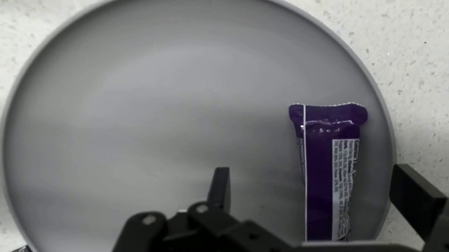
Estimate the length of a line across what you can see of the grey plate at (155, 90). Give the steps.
Actual size ≈ 24.5 cm
Edges: (2, 167), (379, 92)
Size in the image = √((379 - 2)² + (167 - 92)²) = 384 px
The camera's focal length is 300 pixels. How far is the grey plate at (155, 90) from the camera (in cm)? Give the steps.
Depth = focal length × actual size / size in the image = 300 × 24.5 / 384 = 19.1 cm
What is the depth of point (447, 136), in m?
0.22
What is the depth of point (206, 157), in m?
0.21
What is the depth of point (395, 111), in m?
0.21
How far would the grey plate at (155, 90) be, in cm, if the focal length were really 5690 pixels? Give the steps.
Depth = focal length × actual size / size in the image = 5690 × 24.5 / 384 = 363.0 cm
